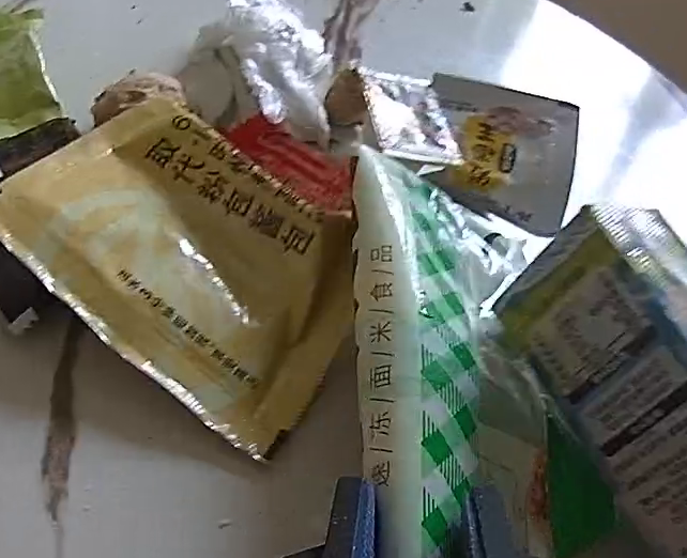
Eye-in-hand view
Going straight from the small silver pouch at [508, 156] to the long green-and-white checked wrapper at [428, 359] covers 153 millimetres.
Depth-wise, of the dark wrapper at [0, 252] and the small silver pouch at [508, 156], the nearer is the dark wrapper.
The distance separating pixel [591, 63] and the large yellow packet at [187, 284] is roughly 311 millimetres.
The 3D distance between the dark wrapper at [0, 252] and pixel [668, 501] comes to 207 millimetres.
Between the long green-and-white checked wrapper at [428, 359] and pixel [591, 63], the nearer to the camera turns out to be the long green-and-white checked wrapper at [428, 359].
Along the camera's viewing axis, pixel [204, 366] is 183 millimetres out.
